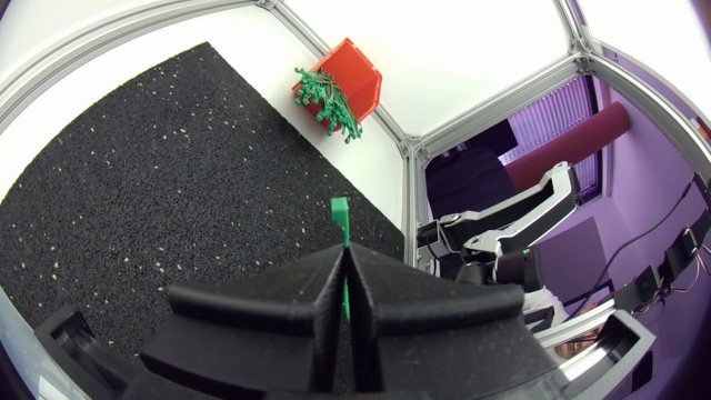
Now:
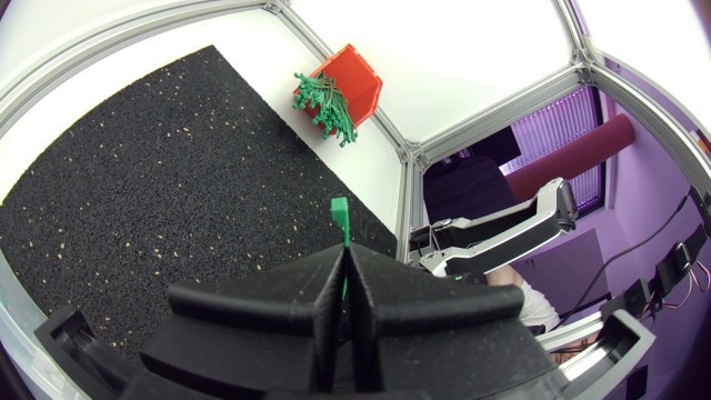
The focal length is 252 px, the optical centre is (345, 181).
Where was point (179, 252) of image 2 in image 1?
[183, 265]
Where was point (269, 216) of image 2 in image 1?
[276, 219]
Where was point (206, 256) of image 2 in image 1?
[212, 266]
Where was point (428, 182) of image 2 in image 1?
[429, 177]
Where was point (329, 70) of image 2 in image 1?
[327, 65]
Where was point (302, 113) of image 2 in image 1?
[304, 110]
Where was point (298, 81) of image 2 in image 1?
[299, 76]
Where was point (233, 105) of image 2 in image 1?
[232, 103]
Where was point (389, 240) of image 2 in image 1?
[396, 237]
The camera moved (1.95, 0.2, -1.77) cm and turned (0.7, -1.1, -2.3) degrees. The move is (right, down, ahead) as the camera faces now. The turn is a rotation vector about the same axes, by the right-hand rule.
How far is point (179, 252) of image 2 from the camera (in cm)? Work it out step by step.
Match in image 1: (183, 265)
Lens distortion: too large to triangulate
Estimated depth ~ 22.6 cm
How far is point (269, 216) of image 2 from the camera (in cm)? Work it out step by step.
Match in image 1: (276, 219)
Lens distortion: small
Without the rotation = (276, 219) rotated by (-0.7, 1.1, 2.3) degrees = (280, 219)
Parallax in x = 280 - 269 = 11 px
Pixels from centre = 280 - 345 = -65 px
Depth = (focal length * move right - pixels from centre * move ahead) / parallax = (252 * 1.95 - (-65) * (-1.77)) / 11 = (491.4 - 115.05) / 11 = 376.35 / 11 = 34.2 cm
